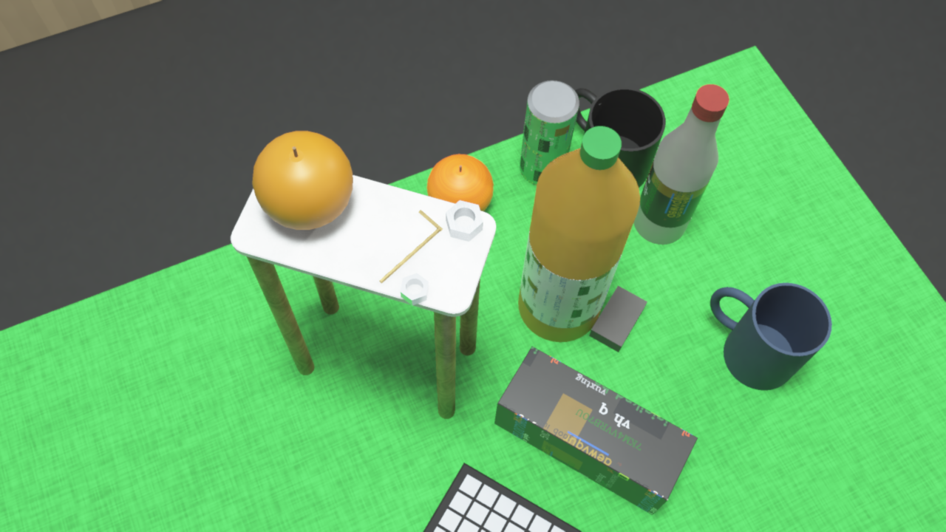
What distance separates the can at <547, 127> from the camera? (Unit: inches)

37 inches

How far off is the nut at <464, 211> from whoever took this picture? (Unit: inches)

27 inches

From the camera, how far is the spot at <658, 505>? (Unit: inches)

33 inches

